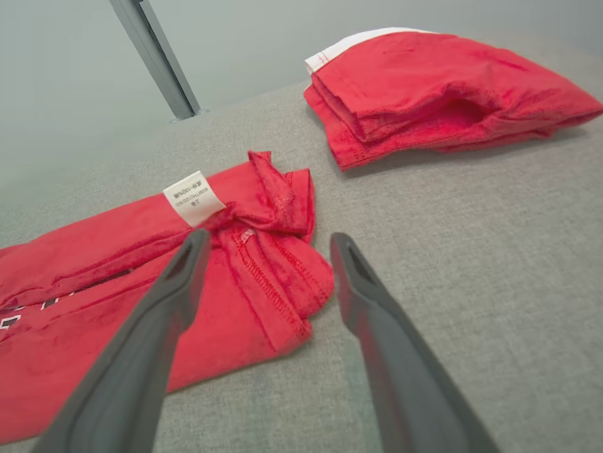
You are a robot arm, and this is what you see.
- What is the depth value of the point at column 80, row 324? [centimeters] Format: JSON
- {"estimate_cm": 18.4}
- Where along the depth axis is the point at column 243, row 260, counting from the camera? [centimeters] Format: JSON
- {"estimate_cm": 18.3}
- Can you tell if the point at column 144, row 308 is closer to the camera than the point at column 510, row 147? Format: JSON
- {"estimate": true}
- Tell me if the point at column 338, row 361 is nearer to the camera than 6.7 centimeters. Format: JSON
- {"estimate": false}
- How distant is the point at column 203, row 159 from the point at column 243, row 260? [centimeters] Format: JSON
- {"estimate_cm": 16.0}
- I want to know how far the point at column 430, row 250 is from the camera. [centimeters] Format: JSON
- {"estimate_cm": 18.6}
